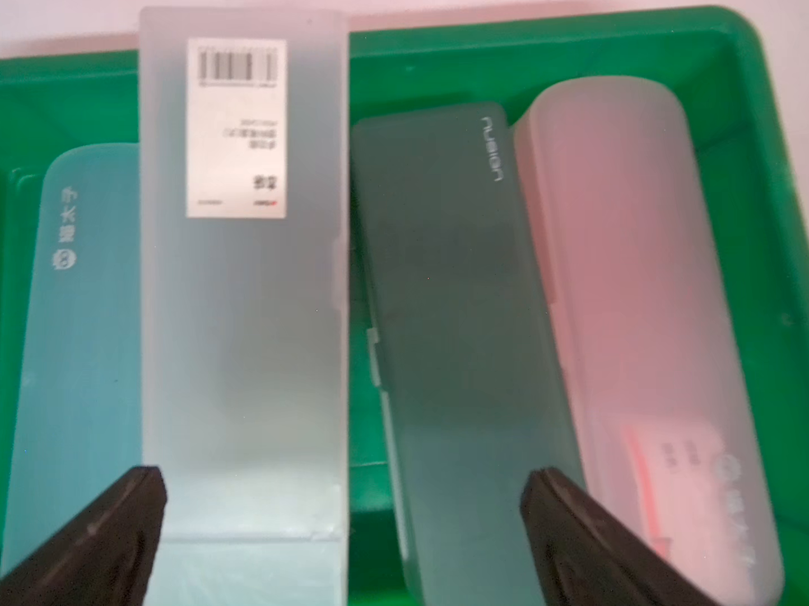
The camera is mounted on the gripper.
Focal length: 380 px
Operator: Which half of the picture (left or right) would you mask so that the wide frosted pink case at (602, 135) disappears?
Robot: right
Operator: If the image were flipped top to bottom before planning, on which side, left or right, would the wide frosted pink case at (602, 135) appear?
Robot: right
